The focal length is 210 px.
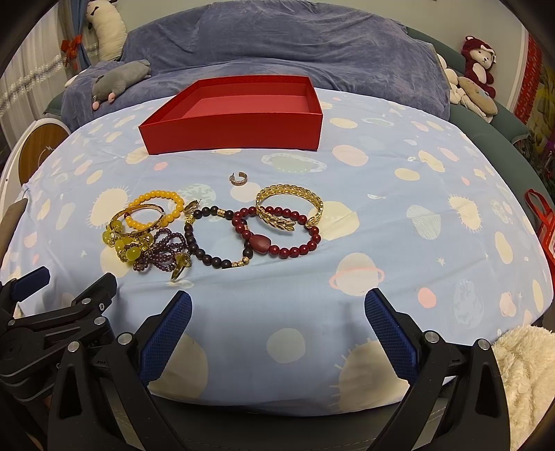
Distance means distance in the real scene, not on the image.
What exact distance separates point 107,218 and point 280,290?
0.205 metres

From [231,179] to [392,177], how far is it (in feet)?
0.614

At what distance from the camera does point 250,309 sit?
13.7cm

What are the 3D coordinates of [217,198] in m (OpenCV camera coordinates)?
(-0.059, -0.034, 0.201)

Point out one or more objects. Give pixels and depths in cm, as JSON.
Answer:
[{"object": "open red cardboard box", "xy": [236, 134], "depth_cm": 23.5}]

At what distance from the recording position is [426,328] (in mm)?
123

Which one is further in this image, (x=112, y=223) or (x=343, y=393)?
(x=112, y=223)

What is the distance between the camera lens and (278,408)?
9.8cm

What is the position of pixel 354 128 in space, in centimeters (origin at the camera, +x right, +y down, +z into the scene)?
(12.2, -16.9, 30.2)

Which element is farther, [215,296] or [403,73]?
[403,73]

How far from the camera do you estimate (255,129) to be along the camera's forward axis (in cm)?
23.1

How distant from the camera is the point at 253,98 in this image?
14.87 inches

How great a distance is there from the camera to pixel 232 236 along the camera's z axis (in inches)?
6.85

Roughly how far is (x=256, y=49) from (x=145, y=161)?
1157 millimetres

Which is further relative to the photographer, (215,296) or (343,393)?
(215,296)

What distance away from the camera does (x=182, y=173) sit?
0.225 metres

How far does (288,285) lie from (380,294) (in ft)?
0.214

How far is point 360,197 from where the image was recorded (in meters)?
0.204
